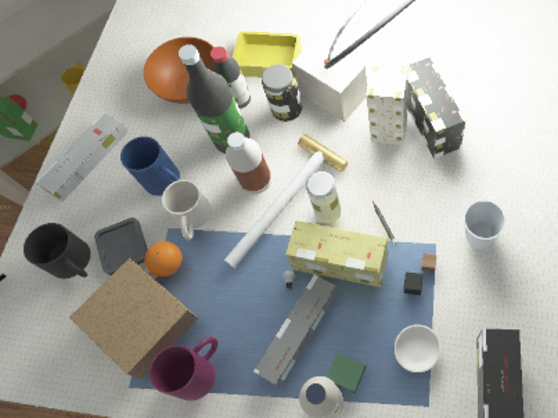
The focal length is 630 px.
Query: Looking from the camera, how much further away is the box at column 82, row 157 than the surface at column 283, row 410, in millimeters? No need to be exact. Write numbers in words.
Result: Two hundred twenty-three millimetres.
Query: From where this photo was taken, how far away is the bottle at column 248, row 164, in millimeters? No need to be exact. Write numbers in words.
Result: One thousand one hundred ninety-two millimetres.
Query: What's the range from the camera to the surface at column 202, row 46, in millimeters? No need to be exact. Write numbers in words.
Result: One thousand four hundred fourteen millimetres.
Query: quick q: the surface at column 177, row 85 under 2500 millimetres from the cam? (Y/N)
Result: Y.
